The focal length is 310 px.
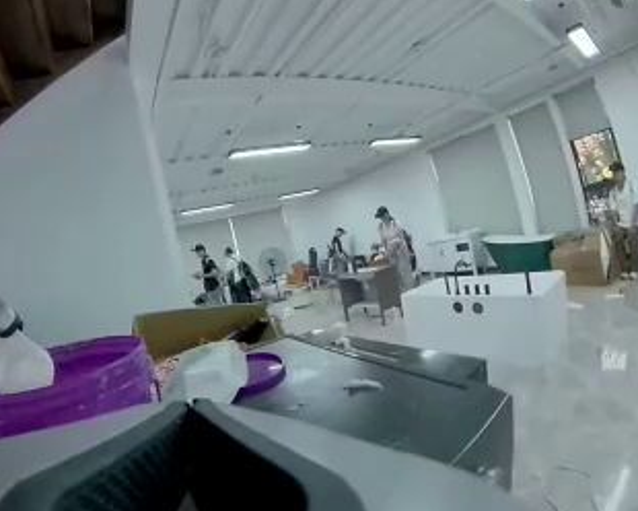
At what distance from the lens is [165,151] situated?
10.641 feet

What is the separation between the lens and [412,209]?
17.010 ft

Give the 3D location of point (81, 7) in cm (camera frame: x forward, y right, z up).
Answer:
(90.4, -98.1, 120.1)

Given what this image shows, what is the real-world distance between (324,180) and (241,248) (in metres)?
1.615

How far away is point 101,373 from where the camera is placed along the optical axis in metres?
0.162

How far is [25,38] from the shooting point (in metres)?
0.757

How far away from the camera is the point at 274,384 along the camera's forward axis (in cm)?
49.3

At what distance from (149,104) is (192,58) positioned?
48.6 cm

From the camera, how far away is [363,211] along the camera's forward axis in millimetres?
4906

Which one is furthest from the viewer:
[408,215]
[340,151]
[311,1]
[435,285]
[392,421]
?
[408,215]

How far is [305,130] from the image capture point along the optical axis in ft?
13.090

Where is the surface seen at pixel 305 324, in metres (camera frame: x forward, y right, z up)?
(4.274, -0.157, -0.938)

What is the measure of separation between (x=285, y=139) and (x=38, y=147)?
3233mm

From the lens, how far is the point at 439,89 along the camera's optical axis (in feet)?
13.102

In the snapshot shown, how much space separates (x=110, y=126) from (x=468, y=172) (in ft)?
16.800

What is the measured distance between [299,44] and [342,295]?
3.335 meters

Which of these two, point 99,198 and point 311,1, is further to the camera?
point 311,1

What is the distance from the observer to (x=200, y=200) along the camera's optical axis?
3.626m

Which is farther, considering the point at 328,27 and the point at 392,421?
the point at 328,27

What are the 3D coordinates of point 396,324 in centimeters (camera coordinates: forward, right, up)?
(412.6, 100.5, -86.6)

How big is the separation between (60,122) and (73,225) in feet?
1.867

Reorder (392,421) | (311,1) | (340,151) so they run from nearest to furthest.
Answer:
(392,421) < (311,1) < (340,151)

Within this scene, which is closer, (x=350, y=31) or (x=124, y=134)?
(x=124, y=134)
